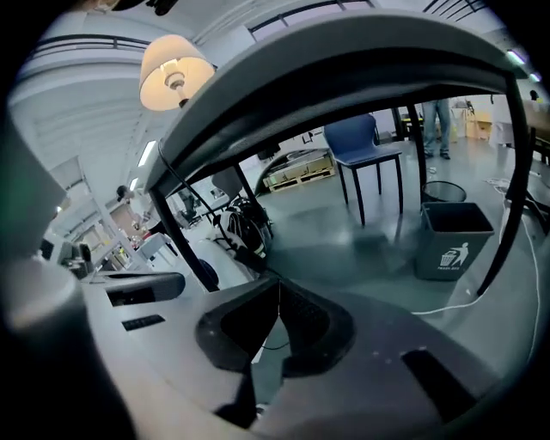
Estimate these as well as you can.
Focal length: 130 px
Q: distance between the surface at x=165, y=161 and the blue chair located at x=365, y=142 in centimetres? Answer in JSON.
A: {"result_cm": 121.3}
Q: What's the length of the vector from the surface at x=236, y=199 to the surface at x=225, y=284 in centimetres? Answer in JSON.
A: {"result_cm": 76.3}
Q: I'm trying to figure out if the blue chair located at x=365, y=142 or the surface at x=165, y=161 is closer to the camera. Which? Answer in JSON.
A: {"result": "surface at x=165, y=161"}
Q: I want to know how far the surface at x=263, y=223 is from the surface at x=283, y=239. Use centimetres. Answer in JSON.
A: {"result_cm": 22.0}
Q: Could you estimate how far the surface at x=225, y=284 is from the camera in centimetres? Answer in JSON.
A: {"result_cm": 62.1}
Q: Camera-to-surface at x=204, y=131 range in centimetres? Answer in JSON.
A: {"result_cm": 16.0}
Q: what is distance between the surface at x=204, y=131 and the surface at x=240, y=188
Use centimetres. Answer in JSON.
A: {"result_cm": 138.1}
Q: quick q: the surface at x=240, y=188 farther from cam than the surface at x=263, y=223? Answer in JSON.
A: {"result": true}
